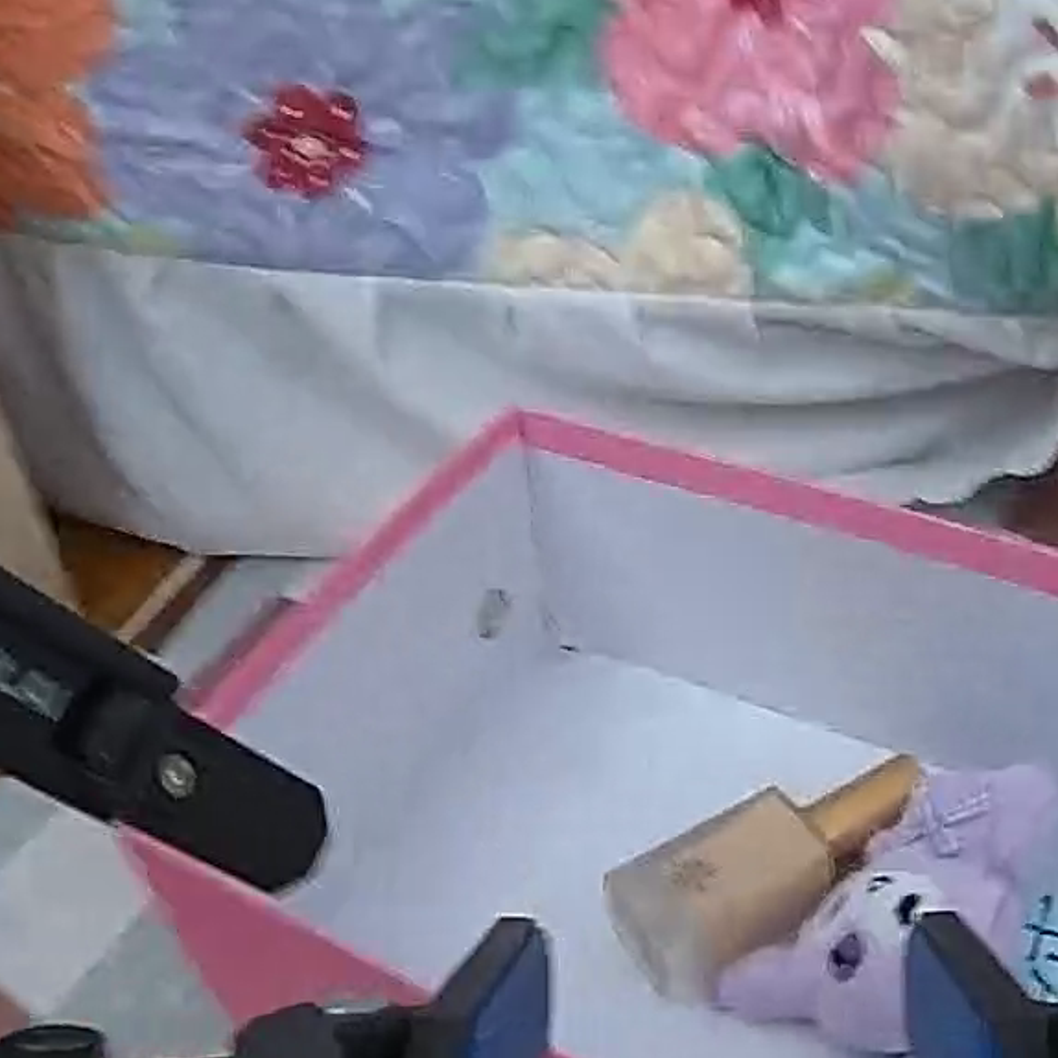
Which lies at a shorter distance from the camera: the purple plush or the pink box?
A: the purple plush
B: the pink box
A
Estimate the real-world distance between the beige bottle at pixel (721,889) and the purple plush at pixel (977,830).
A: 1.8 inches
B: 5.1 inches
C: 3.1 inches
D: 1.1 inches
C
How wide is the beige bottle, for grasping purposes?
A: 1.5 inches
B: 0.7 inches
A
